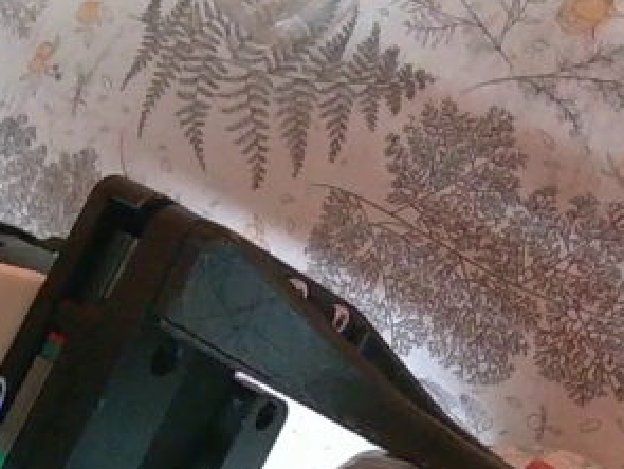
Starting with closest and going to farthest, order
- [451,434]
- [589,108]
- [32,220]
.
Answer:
[451,434] < [589,108] < [32,220]

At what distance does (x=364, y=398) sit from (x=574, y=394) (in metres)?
0.165

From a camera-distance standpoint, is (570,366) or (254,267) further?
(570,366)

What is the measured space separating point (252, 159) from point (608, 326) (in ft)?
0.559

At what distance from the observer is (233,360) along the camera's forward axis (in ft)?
0.492

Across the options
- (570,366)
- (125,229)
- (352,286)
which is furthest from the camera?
(352,286)

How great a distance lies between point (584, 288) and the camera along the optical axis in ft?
0.955

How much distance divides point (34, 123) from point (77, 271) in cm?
29.5

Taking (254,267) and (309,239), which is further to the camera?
(309,239)

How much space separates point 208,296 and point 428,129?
0.667 feet

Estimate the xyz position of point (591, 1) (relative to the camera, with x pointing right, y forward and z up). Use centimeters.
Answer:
(10.7, 31.8, 8.9)

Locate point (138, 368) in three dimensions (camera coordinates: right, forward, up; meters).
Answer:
(-0.032, 0.157, -0.025)

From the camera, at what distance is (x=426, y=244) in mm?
325

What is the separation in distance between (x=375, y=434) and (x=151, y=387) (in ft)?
0.149

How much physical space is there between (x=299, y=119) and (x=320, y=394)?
233mm

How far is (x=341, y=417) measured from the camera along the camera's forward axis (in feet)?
0.477

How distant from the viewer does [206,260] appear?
15.2 cm

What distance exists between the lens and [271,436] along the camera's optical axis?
20.4 centimetres

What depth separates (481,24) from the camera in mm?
337

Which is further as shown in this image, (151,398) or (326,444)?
(326,444)

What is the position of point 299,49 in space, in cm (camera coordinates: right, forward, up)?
(-0.4, 37.4, 7.9)

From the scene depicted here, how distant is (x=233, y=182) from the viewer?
1.228 feet

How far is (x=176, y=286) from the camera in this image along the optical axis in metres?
0.153
